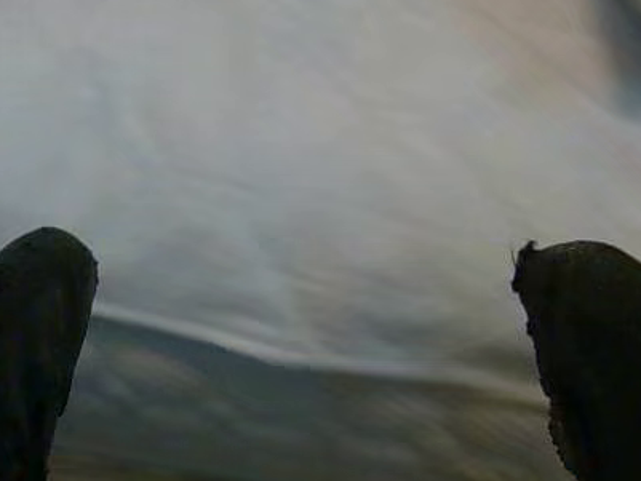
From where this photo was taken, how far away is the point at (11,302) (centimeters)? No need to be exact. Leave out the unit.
8

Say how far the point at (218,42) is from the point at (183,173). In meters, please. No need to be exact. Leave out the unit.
0.09

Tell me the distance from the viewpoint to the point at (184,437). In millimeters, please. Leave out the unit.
437

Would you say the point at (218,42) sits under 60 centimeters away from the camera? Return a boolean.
True

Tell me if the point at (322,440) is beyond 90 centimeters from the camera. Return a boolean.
False

